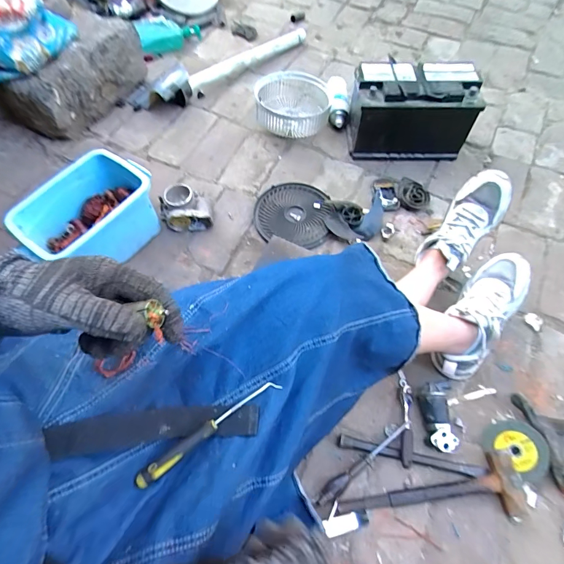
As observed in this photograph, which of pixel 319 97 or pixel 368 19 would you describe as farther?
pixel 368 19

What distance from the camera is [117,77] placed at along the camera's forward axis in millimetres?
1091

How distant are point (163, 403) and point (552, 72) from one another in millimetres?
1398

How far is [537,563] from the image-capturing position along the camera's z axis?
59.3 centimetres

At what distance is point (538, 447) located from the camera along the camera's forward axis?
64.5cm

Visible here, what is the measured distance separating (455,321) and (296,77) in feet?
2.773

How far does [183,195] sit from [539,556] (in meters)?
0.998

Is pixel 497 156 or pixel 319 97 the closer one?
pixel 497 156

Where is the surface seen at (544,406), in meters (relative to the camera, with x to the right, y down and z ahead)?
(0.506, 0.240, 0.703)

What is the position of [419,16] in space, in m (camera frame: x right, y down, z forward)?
(0.455, -0.880, 1.206)

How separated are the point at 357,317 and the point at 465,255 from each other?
0.397 meters

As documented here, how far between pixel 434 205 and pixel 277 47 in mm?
767

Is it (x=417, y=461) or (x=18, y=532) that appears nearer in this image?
(x=18, y=532)

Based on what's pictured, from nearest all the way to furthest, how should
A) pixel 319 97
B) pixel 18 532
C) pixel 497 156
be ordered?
pixel 18 532 < pixel 497 156 < pixel 319 97

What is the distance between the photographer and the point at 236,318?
0.401 meters

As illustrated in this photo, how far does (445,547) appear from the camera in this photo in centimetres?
60.6

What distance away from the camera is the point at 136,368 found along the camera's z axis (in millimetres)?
390

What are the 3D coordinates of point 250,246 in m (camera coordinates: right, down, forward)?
(-0.076, -0.088, 0.892)

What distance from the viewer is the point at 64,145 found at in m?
1.060

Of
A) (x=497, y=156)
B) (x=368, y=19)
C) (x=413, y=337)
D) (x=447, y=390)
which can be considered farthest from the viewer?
(x=368, y=19)

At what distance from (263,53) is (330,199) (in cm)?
62.7

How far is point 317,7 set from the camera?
1381mm

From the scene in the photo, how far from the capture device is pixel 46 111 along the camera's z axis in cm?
96.6
